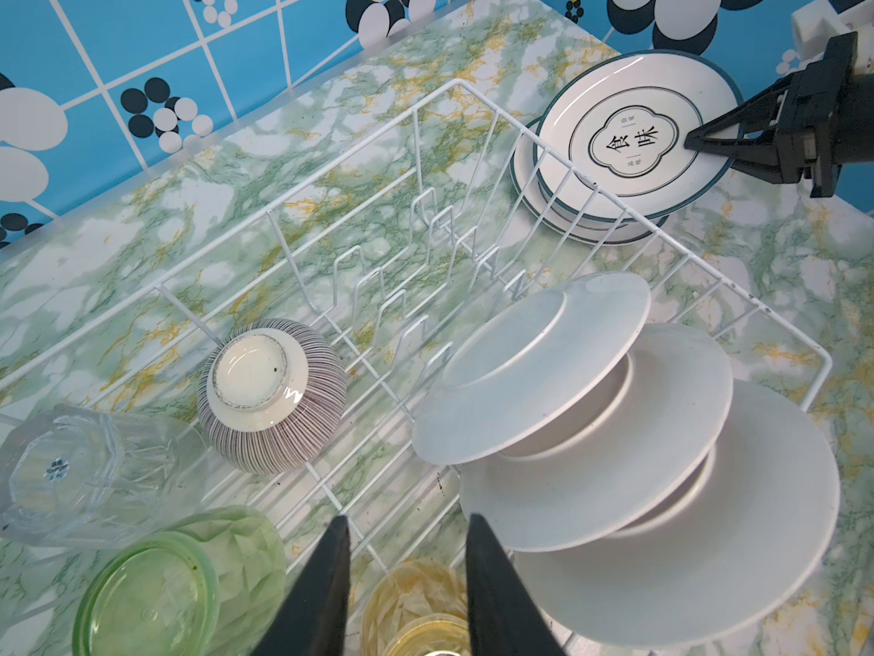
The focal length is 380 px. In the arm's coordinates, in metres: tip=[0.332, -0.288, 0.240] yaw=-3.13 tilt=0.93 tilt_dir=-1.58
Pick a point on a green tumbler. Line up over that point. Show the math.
Green tumbler: pixel (173, 589)
Spot straight below the gripper: (393, 525)
Offset right in the picture ≈ -0.105 m
Offset up in the picture ≈ -0.023 m
Picture right, in the arm's axes = (cos(yaw), sin(yaw)) = (cos(-3.13), sin(-3.13)) = (-1.000, -0.012)
Picture up, in the arm's axes = (-sin(yaw), cos(yaw)) = (0.012, -1.000)
Move = offset right · picture right + offset up · picture up = -0.105 · (-1.000, -0.012) + (-0.023) · (0.012, -1.000) = (0.105, 0.024) m
Goal = tip + move = (0.332, -0.288) + (0.105, 0.024) = (0.437, -0.264) m
Distance to move = √(0.105² + 0.024²) = 0.108 m
Lined up before moving (within 0.02 m)? 0.108 ≥ 0.02, so no
